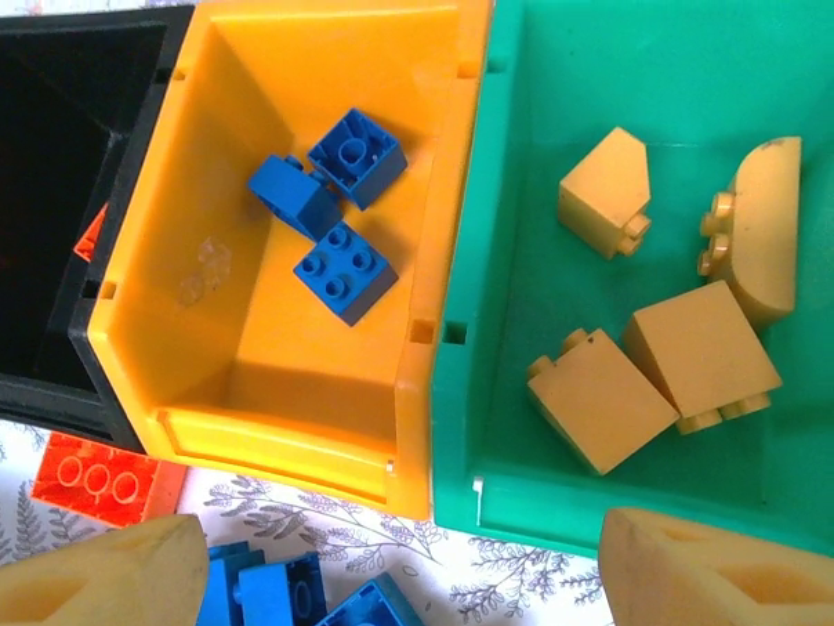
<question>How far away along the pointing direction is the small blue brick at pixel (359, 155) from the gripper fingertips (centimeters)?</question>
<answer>Something like 19.0 cm.</answer>
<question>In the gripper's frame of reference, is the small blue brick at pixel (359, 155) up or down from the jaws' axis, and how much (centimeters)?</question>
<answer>It's 4.0 cm up in the gripper's frame.</answer>
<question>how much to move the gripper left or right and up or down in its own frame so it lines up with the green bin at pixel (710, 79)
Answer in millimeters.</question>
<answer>Move the gripper 109 mm right and 73 mm up.</answer>
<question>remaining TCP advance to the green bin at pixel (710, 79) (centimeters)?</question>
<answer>About 13.5 cm, forward only.</answer>
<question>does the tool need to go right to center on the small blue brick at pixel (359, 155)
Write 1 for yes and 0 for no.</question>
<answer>0</answer>
